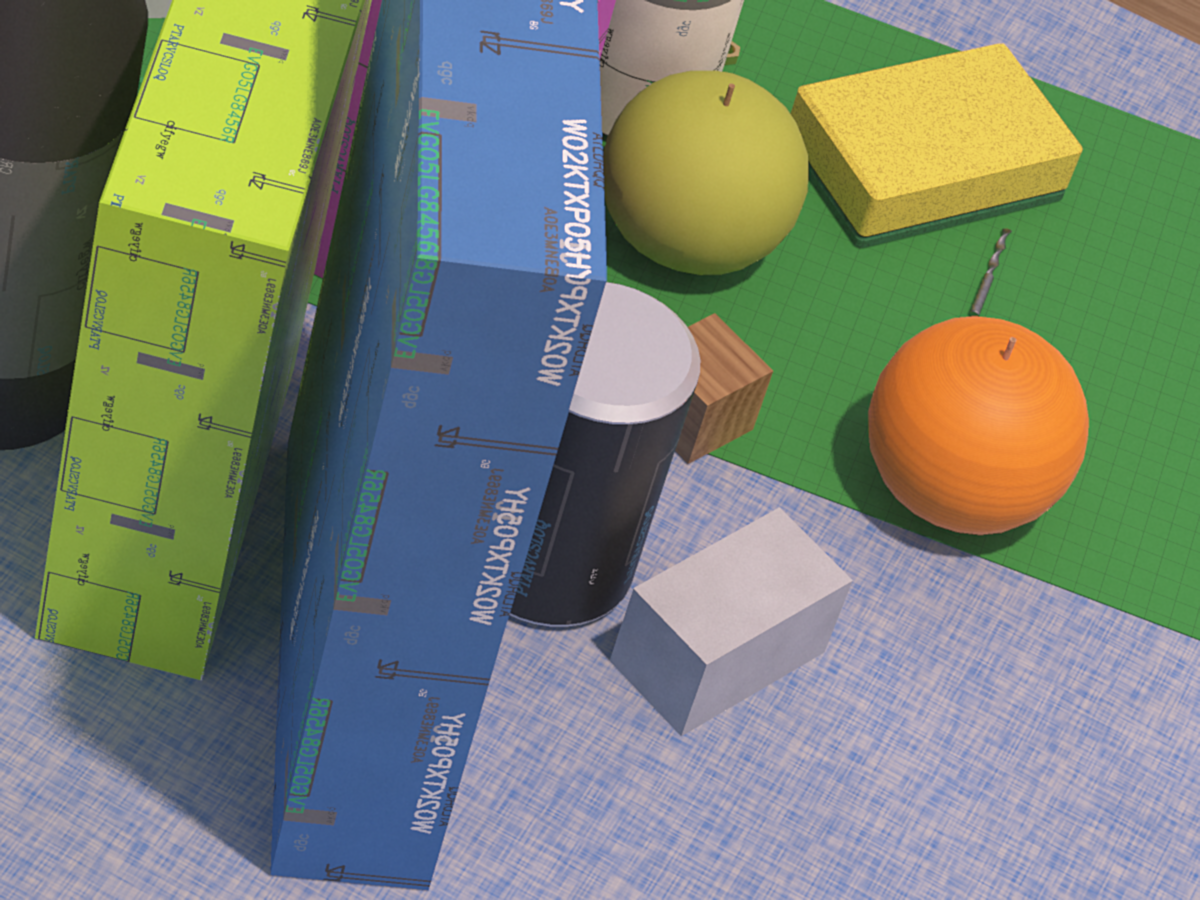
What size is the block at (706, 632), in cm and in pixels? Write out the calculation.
True size ≈ 8.6 cm
Endpoints: (628, 679), (831, 560)
Apparent size = √((831 - 628)² + (679 - 560)²) = 235 px
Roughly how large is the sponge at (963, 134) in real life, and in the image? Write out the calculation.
True size ≈ 10.8 cm
Endpoints: (808, 172), (1056, 113)
Apparent size = √((1056 - 808)² + (172 - 113)²) = 255 px
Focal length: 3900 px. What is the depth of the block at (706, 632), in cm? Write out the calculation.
Distance = focal length × true size / apparent size = 3900 × 8.6 / 235 = 142.7 cm
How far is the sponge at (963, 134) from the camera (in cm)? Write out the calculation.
Distance = focal length × true size / apparent size = 3900 × 10.8 / 255 = 165.2 cm
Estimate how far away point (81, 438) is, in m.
1.296
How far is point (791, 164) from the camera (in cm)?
152.2
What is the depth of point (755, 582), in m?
1.405
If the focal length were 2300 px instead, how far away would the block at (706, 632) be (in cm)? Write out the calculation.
Distance = focal length × true size / apparent size = 2300 × 8.6 / 235 = 84.2 cm
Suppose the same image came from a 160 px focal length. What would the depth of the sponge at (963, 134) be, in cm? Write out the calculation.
Distance = focal length × true size / apparent size = 160 × 10.8 / 255 = 6.8 cm
